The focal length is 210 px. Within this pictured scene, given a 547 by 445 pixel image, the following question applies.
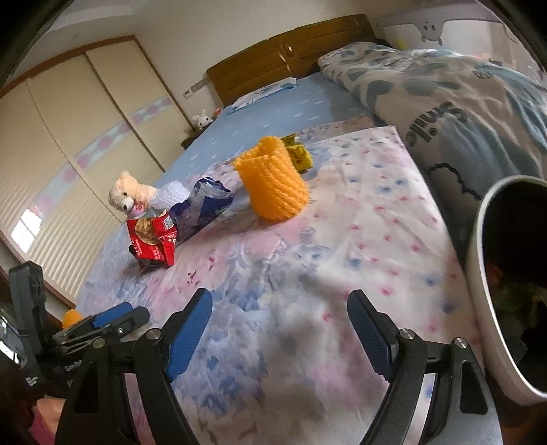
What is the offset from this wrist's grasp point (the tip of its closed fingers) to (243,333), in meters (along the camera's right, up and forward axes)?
(-0.028, -0.040, 0.021)

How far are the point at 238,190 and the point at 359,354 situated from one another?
27.7 cm

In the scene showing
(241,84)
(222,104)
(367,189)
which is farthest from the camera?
(222,104)

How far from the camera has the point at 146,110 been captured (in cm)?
161.8

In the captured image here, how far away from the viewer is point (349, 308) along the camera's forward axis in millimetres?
108

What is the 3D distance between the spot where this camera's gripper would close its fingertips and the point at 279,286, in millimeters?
38

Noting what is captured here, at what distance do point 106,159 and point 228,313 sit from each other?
1881 mm

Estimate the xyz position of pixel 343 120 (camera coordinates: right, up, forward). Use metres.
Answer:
(0.194, 0.336, 0.534)

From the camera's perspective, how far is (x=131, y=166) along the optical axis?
58.47 inches

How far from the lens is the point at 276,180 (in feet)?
0.618

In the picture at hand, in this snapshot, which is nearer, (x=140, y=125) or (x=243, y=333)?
(x=243, y=333)

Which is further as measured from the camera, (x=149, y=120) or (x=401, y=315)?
(x=149, y=120)

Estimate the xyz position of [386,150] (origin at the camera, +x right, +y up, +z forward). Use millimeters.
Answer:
(139, 107, 229)

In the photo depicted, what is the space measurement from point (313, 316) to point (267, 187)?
119mm

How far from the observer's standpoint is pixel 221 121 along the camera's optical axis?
4.921 feet

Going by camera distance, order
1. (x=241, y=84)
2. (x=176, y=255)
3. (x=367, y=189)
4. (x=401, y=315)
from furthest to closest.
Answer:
(x=241, y=84) > (x=176, y=255) > (x=367, y=189) > (x=401, y=315)

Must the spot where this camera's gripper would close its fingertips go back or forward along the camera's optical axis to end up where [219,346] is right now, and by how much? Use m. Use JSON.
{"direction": "forward", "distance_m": 0.020}

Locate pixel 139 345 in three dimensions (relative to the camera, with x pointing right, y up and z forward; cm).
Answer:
(-5.4, -4.3, 6.1)

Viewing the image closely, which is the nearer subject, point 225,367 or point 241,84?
point 225,367

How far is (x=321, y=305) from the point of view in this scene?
0.460 ft

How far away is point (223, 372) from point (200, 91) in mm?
2632

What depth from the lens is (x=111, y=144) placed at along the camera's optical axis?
4.192ft

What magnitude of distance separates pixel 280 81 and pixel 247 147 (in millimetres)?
1450

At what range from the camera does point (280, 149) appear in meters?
0.184

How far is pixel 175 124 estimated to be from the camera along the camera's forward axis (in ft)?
6.677

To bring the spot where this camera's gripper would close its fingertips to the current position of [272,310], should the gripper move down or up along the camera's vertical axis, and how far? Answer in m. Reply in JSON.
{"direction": "down", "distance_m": 0.021}

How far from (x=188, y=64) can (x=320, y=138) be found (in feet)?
7.569
